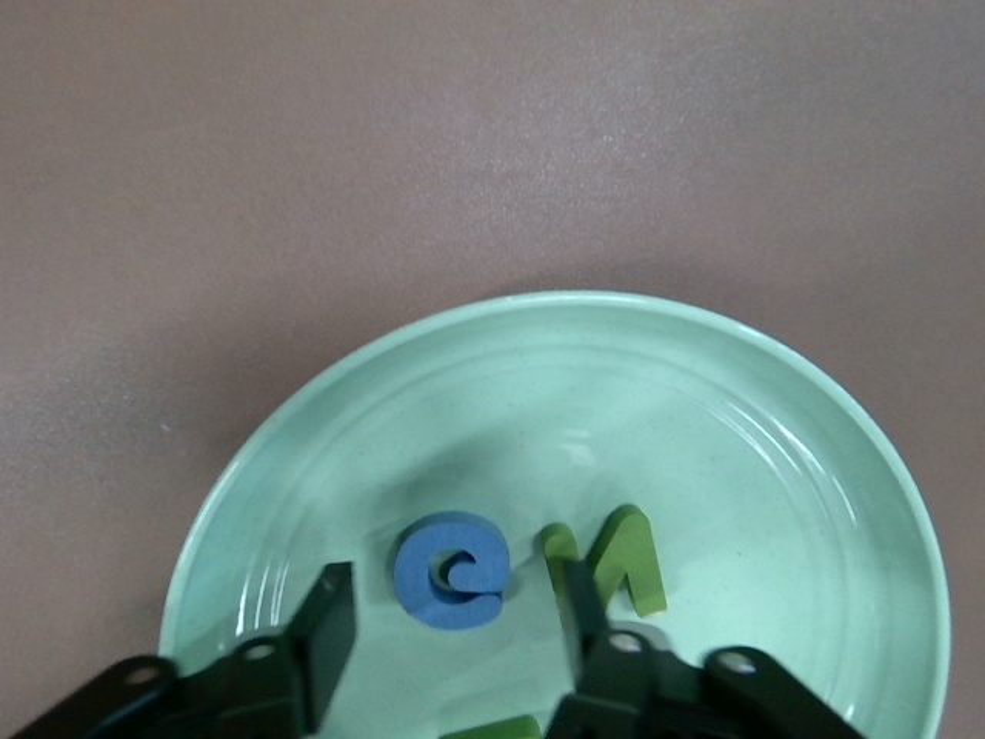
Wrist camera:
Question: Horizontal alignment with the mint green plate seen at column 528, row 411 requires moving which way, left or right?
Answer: right

